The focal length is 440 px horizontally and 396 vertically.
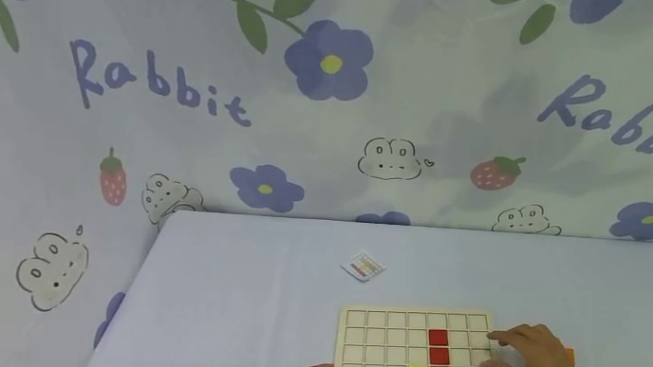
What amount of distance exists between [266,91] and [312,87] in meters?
0.062

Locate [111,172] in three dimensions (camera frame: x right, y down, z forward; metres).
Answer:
(-0.284, -0.012, 0.643)

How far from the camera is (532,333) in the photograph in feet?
1.575

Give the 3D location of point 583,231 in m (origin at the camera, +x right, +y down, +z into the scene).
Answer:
(0.436, 0.087, 0.691)

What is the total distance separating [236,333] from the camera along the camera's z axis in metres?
0.608

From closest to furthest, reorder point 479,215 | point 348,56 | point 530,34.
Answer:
point 530,34 → point 348,56 → point 479,215

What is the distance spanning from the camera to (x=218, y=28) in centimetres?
55.6

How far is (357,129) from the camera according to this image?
617mm

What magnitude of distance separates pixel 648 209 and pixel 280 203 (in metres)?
0.596

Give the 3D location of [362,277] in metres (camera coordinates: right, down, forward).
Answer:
(0.054, 0.160, 0.660)

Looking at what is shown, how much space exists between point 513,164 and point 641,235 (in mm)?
308

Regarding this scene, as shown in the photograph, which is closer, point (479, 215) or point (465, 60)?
point (465, 60)

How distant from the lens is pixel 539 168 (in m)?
0.608

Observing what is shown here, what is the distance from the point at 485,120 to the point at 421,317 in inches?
12.41

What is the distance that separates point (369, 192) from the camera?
2.342ft

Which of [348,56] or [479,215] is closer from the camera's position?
[348,56]

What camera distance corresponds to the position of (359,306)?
0.618m

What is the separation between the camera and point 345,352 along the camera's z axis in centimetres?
56.5

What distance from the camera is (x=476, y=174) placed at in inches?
24.83

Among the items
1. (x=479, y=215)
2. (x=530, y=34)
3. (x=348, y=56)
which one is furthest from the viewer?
(x=479, y=215)

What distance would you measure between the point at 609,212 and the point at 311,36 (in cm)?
53.1

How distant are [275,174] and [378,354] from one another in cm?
33.9
